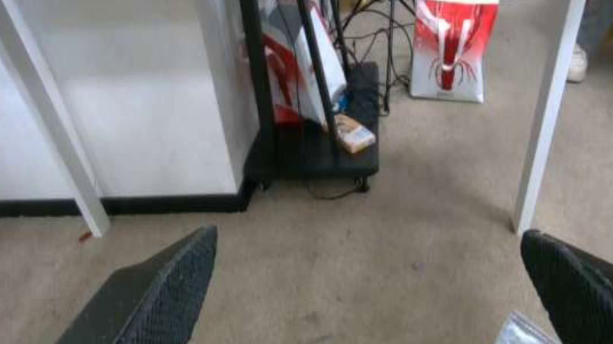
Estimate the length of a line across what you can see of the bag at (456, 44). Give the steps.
True size ≈ 25.7 cm
Edge pixels: (415, 42), (485, 47)
Size in the image = √((485 − 415)² + (47 − 42)²) = 70 px
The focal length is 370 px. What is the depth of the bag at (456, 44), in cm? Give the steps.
Depth = focal length × true size / size in the image = 370 × 25.7 / 70 = 135.8 cm
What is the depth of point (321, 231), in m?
1.031
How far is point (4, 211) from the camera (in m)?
1.190
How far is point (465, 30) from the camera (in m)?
1.331
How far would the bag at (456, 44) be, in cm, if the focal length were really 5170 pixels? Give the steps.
Depth = focal length × true size / size in the image = 5170 × 25.7 / 70 = 1898.1 cm
